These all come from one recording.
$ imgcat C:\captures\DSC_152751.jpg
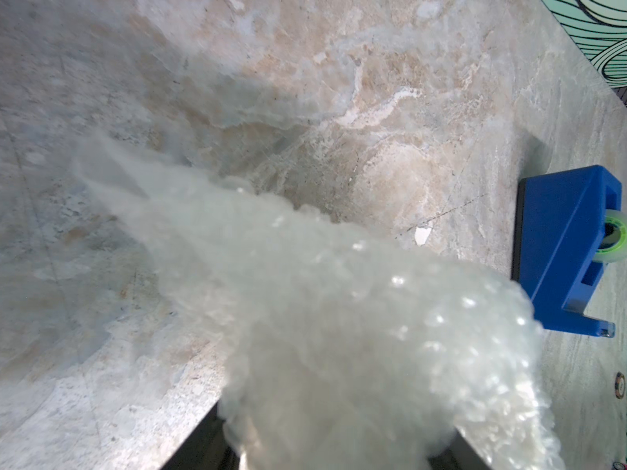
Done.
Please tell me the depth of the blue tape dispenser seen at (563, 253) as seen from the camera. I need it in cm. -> 24.7 cm
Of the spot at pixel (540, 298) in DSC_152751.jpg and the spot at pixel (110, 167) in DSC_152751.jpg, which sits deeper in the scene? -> The spot at pixel (540, 298) in DSC_152751.jpg
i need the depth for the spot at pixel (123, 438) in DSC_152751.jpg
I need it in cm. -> 12.2 cm
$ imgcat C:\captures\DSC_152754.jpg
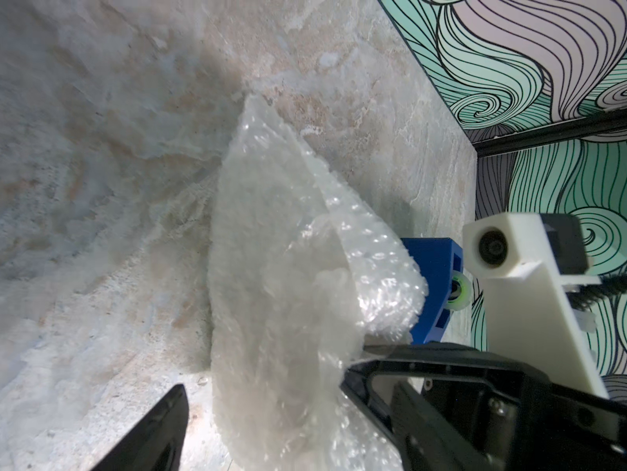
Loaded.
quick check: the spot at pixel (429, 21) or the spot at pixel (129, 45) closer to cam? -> The spot at pixel (129, 45)
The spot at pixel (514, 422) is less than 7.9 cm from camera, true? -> No
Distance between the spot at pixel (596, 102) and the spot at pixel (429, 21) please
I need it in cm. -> 42.4 cm
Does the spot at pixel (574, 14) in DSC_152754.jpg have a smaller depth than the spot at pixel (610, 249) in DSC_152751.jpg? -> No
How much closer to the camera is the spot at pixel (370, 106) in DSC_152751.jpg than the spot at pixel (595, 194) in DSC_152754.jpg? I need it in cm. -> 42.1 cm
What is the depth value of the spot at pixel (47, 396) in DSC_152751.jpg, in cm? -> 11.2 cm
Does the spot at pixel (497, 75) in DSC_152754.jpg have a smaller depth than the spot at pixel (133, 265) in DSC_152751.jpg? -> No
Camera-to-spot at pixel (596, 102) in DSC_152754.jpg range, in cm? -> 58.6 cm
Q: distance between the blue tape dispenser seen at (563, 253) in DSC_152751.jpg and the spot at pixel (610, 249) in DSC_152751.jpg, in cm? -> 4.1 cm
